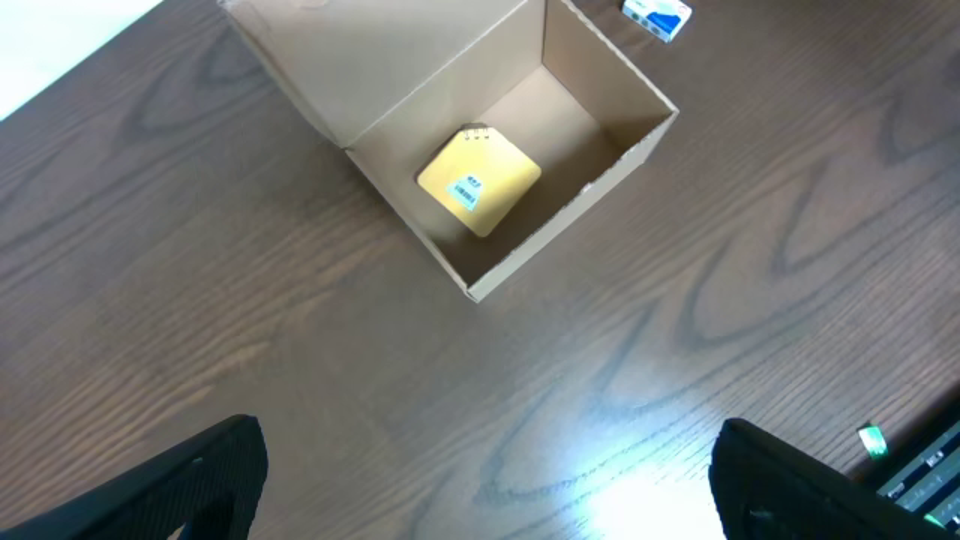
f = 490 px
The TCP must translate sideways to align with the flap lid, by 9.8 centimeters left.
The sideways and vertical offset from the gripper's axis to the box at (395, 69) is 6.4 centimeters left and 4.8 centimeters up.
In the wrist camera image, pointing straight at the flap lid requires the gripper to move up.
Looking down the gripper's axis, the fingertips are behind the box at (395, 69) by 30.8 centimeters.
